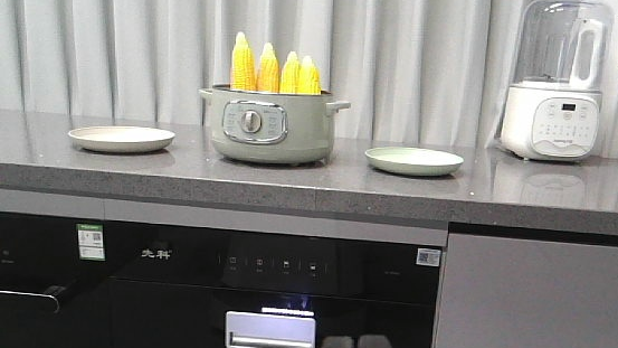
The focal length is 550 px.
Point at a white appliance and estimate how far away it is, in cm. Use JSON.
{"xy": [552, 107], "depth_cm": 128.0}
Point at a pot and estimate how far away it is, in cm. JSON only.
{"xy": [257, 127], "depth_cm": 100.5}
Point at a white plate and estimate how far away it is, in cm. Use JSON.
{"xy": [91, 139], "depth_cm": 105.9}
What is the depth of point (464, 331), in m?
1.007
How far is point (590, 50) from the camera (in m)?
1.291
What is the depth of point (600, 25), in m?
1.254
